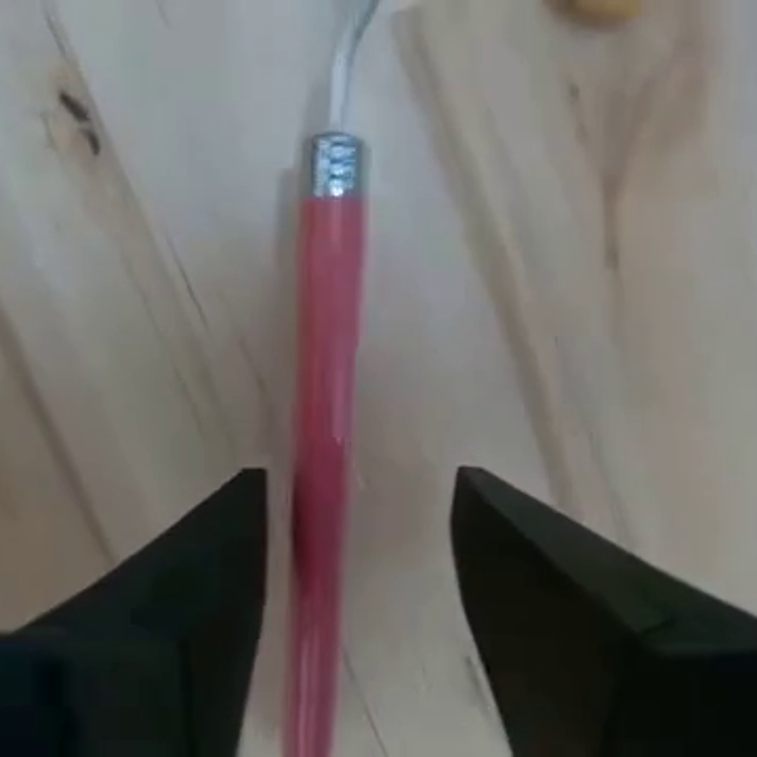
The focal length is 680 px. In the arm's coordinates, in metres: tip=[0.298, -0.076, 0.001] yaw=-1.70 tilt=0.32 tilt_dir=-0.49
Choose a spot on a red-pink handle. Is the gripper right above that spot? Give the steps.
Red-pink handle: pixel (326, 421)
Spot straight below the gripper: (355, 491)
Gap right in the image: about -0.006 m
Gap up in the image: about 0.011 m
Image right, in the arm's axes = (cos(yaw), sin(yaw)) = (cos(-1.70), sin(-1.70)) = (-0.129, -0.992)
Image up, in the arm's axes = (-sin(yaw), cos(yaw)) = (0.992, -0.129)
Move = gap right * image right + gap up * image up = -0.006 * (-0.129, -0.992) + 0.011 * (0.992, -0.129) = (0.012, 0.005) m
Goal = tip + move = (0.298, -0.076) + (0.012, 0.005) = (0.310, -0.071) m
Length of the move = sqrt(0.012^2 + 0.005^2) = 0.013 m
Lined up (within 0.02 m)? 0.013 < 0.02, so yes
